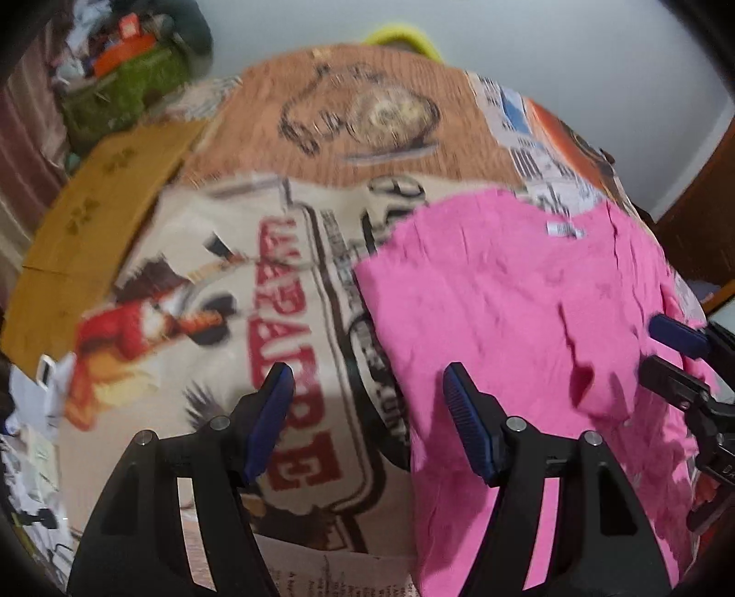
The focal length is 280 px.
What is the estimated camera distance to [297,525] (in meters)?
0.104

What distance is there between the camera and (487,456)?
66 mm

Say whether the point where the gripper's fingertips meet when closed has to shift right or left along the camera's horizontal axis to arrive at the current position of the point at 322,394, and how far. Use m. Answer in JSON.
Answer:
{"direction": "left", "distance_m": 0.024}

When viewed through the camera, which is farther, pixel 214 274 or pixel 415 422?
pixel 214 274

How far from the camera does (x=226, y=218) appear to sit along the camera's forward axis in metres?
0.247

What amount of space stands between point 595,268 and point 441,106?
1.010ft

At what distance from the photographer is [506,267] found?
0.599 feet

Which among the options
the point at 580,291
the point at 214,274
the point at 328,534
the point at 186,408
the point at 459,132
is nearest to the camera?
the point at 328,534

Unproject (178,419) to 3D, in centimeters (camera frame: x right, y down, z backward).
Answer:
(-10.7, 6.9, -12.1)

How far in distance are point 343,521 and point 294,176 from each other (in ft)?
1.017

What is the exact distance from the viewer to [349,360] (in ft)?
0.507

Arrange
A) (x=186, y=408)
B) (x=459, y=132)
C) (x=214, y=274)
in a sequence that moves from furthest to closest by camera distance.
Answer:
1. (x=459, y=132)
2. (x=214, y=274)
3. (x=186, y=408)

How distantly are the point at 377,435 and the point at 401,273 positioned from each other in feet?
0.331

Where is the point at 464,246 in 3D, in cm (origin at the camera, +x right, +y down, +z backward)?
(6.9, -3.6, -19.5)

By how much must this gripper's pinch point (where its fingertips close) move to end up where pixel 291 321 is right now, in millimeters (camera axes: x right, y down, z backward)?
(-45, -20, -33)

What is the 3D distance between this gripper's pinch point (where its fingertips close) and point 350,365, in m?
0.024

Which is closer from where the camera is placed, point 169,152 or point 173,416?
point 173,416

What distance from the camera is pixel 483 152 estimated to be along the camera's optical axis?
0.995 ft

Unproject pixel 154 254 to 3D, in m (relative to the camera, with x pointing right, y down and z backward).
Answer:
(-0.198, -0.039, -0.204)

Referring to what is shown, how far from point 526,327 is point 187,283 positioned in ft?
0.812

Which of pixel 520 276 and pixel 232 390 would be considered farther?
pixel 520 276

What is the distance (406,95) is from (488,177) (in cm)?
19.0

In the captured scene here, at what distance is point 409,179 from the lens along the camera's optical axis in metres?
0.273

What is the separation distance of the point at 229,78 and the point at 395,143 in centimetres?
59.6

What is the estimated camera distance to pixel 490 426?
0.243 ft

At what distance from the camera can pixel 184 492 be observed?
104mm

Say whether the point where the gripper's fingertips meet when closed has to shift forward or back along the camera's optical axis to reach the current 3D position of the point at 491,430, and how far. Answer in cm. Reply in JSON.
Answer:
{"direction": "back", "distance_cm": 5.8}
